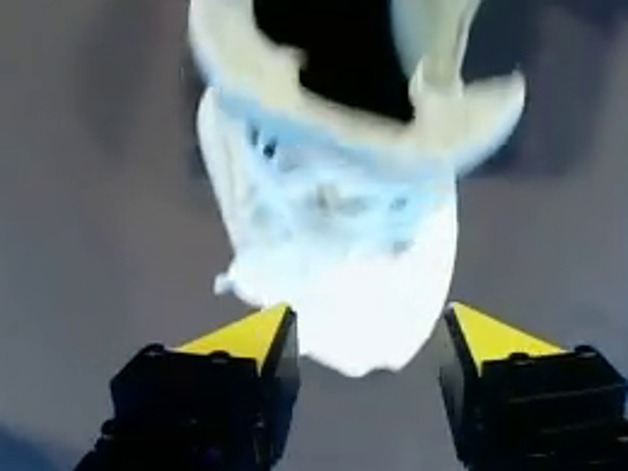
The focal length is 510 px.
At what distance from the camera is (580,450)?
0.069 meters

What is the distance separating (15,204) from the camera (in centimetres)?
24.7

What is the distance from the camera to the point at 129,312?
0.273 meters

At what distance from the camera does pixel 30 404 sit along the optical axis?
0.975 ft

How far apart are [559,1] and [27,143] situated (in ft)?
0.963

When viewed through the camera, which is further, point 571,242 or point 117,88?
point 571,242

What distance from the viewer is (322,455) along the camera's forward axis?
1.056ft

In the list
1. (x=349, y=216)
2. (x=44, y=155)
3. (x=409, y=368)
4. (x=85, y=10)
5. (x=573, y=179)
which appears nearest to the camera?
(x=349, y=216)

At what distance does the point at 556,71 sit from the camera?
0.240 meters

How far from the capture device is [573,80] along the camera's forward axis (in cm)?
24.3

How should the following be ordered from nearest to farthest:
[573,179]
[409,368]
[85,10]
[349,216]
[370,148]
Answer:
[370,148] < [349,216] < [85,10] < [573,179] < [409,368]

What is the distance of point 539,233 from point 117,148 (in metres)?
0.235

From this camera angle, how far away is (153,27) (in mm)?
219

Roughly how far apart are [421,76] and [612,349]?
28.4 centimetres

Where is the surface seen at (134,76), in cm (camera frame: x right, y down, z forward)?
(-8.9, -7.3, 22.7)

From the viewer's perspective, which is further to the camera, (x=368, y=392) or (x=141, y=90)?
(x=368, y=392)

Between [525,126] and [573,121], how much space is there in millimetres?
32

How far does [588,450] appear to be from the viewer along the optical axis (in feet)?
0.226

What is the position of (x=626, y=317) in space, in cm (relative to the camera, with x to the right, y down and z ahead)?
(21.4, 6.9, 30.8)

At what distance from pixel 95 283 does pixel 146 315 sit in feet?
0.108

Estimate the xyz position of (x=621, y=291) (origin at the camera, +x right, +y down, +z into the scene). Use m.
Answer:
(0.204, 0.047, 0.299)

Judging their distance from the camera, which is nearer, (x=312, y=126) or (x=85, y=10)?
(x=312, y=126)

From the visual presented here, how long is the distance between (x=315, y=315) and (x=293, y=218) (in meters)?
0.046
